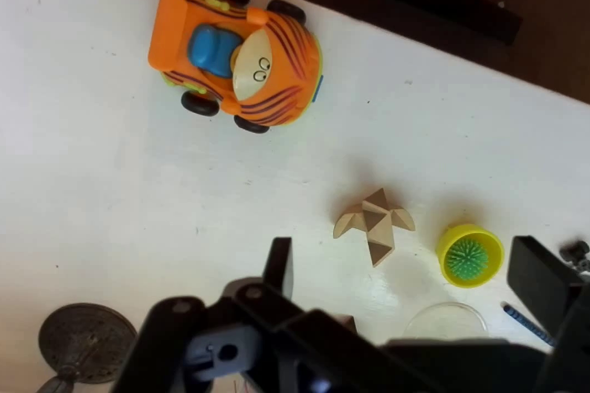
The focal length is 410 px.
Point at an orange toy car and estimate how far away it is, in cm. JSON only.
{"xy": [288, 62], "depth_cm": 27.1}
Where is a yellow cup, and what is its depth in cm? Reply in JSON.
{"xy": [446, 255], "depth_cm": 36.4}
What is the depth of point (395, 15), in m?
1.027
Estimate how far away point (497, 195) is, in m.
0.372
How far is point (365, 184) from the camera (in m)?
0.360
